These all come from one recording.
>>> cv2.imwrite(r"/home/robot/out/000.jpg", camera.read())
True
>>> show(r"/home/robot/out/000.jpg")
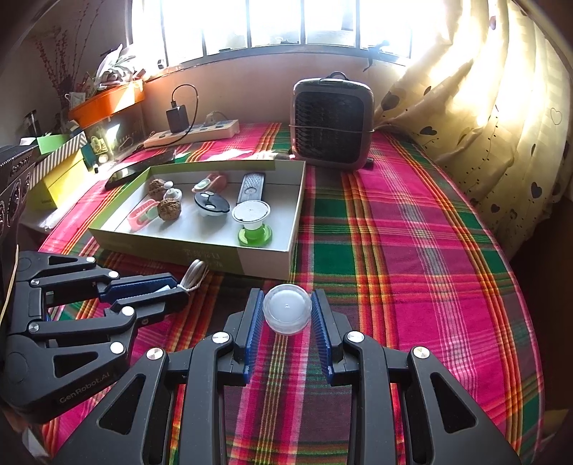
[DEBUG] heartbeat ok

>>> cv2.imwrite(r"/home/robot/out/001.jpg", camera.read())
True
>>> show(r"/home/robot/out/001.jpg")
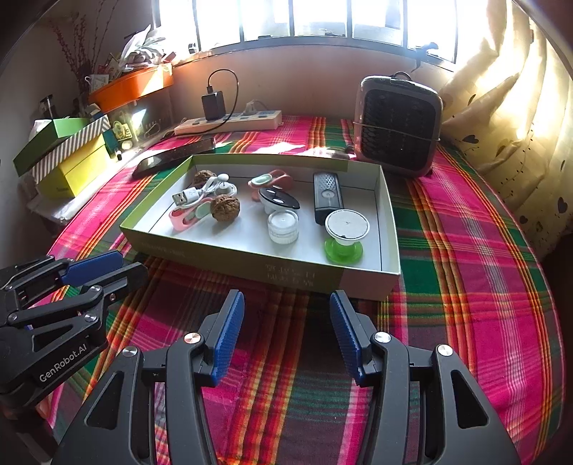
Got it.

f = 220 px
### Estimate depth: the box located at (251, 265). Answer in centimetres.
14.9 cm

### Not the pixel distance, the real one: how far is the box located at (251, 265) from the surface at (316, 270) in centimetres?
4.5 cm

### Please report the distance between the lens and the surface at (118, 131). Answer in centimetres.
45.4 cm

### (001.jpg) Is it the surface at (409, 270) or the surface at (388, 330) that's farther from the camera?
the surface at (409, 270)

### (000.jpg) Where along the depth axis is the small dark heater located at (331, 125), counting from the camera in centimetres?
25.9 cm

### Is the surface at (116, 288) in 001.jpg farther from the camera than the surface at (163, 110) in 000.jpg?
no

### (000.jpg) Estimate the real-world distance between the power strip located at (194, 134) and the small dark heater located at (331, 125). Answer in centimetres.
33.5 cm

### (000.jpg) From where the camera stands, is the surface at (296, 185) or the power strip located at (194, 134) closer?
the surface at (296, 185)

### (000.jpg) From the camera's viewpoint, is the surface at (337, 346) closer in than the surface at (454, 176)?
yes

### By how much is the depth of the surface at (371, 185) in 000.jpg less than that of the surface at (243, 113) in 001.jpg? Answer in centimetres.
14.6 cm

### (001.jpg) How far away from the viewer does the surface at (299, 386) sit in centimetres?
11.2 cm

